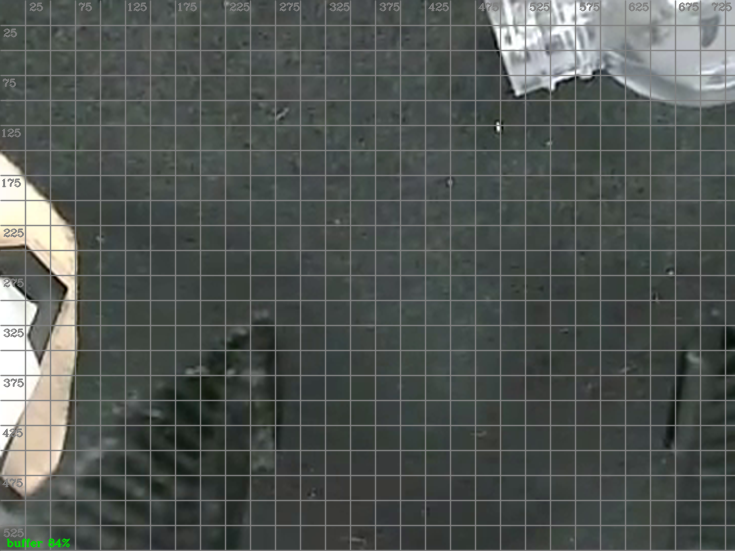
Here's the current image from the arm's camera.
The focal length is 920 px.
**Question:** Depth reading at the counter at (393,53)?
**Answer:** It's roughly 17.1 centimeters from the lens.

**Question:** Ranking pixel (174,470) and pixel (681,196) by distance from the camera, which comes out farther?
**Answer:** Pixel (681,196) lies farther out.

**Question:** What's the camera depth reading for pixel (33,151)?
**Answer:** The depth is 18.0 centimeters.

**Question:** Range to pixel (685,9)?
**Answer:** It's roughly 13.3 centimeters from the lens.

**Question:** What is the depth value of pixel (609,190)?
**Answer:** 18.5 centimeters, roughly.

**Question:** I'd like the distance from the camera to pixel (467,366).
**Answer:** 20.6 centimeters.

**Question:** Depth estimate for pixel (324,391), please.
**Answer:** Pixel (324,391) sits about 20.9 centimeters away.

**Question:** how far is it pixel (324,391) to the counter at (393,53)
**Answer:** ~7.9 centimeters

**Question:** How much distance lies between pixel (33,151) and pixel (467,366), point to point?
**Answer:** Straight line: 10.2 centimeters.

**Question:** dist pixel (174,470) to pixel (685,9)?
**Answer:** About 9.5 centimeters apart.

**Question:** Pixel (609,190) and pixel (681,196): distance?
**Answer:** Straight line: 1.5 centimeters.

